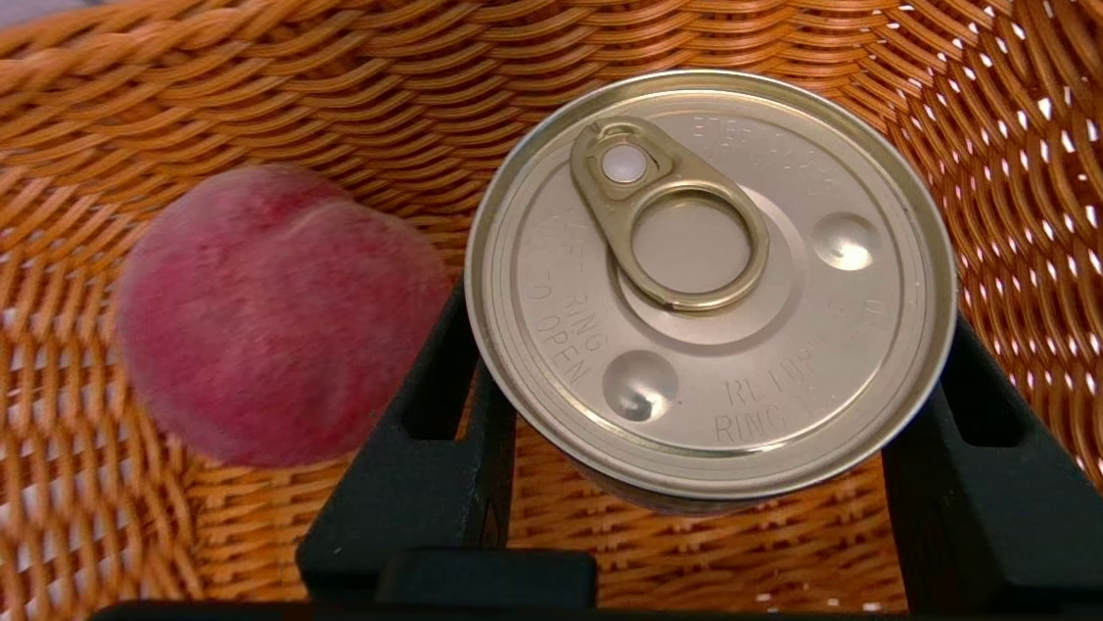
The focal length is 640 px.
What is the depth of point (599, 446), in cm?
7.9
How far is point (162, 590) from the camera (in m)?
0.183
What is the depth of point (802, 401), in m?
0.081
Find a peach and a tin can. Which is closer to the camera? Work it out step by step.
Peach: at (279, 312), depth ≈ 13.3 cm
Tin can: at (711, 282), depth ≈ 8.6 cm
Depths: 8.6 < 13.3
Closer to the camera: tin can
